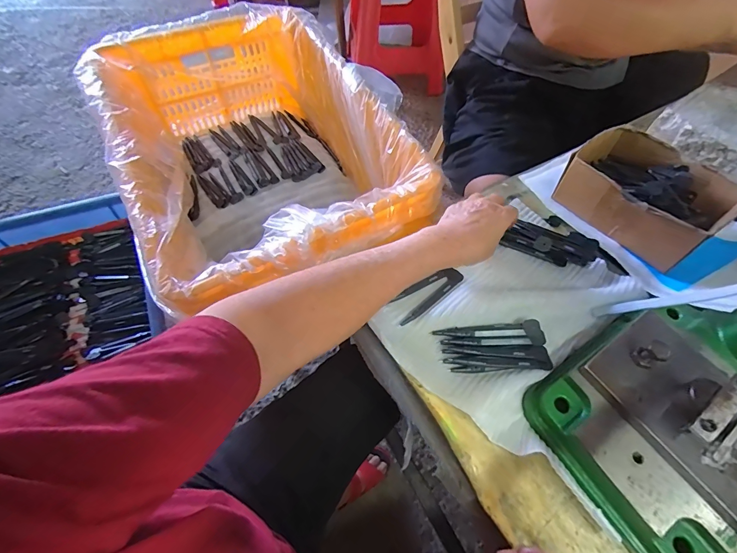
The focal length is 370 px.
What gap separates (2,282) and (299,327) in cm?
61.3

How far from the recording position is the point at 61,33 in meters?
1.339

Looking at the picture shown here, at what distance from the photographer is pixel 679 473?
29.1cm

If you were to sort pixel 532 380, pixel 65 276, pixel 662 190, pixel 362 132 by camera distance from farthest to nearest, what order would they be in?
pixel 65 276
pixel 362 132
pixel 662 190
pixel 532 380

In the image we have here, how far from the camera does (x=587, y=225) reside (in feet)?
1.480

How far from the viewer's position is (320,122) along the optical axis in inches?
27.32

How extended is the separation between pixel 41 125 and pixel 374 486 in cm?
140.9

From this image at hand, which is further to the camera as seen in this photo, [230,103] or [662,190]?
[230,103]

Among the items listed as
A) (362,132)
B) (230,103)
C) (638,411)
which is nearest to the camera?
(638,411)

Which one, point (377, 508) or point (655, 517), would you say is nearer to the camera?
point (655, 517)

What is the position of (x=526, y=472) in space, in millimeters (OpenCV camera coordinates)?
(137, 169, 326)

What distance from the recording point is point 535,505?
31.3 cm

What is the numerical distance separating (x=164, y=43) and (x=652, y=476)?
0.786 m

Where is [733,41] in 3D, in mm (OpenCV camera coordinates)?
(438, -282, 426)

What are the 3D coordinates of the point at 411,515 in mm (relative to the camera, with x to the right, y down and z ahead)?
(86, 477, 761)

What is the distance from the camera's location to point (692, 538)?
0.283 metres

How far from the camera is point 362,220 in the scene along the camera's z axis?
0.427 meters

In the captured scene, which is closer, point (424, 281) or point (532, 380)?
point (532, 380)

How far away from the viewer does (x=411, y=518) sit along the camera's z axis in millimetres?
759

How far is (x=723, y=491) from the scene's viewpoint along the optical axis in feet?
0.919

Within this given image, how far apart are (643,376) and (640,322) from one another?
5.8 centimetres

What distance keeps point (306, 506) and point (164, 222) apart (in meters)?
0.367

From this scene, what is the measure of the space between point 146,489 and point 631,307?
0.431 m
